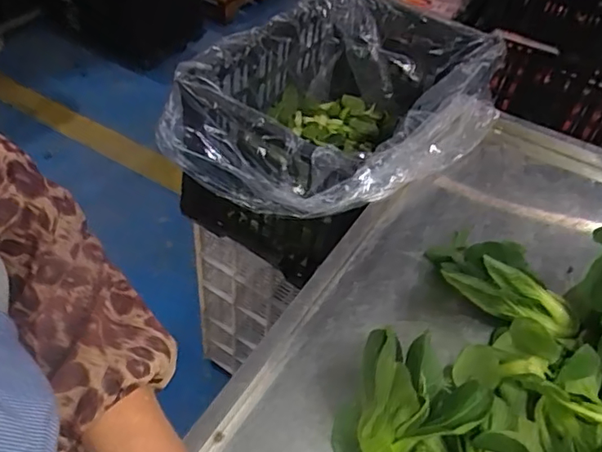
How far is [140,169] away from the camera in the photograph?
1896 mm

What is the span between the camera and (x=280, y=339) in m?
0.53

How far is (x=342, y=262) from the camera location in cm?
61.0

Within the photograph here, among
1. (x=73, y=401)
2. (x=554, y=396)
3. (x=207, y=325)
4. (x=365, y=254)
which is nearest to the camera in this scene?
(x=73, y=401)

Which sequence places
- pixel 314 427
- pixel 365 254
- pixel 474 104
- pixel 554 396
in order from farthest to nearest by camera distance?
pixel 474 104 > pixel 365 254 > pixel 314 427 > pixel 554 396

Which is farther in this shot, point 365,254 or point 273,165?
point 273,165

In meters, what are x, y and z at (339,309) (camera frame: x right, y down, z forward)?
(0.040, 0.090, 0.578)

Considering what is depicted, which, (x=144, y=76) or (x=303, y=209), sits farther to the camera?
(x=144, y=76)

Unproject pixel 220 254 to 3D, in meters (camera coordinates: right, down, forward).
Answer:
(-0.173, 0.062, 1.125)

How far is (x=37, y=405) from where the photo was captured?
0.23 m

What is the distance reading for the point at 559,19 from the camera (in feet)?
4.52

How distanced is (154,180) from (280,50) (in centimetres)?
104.6

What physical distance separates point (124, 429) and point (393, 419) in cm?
22.8

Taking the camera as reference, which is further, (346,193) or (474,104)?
(474,104)

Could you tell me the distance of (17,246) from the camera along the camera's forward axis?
11.33 inches

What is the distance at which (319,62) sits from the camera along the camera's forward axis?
1.10 m

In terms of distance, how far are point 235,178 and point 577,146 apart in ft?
1.62

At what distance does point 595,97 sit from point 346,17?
78.0 cm

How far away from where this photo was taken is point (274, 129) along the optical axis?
72.4 centimetres

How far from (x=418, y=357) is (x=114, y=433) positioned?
0.842 ft

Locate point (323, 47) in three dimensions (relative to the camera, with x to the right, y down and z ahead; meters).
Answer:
(0.040, -0.345, 1.070)

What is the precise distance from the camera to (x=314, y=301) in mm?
570

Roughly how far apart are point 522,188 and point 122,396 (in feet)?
2.08
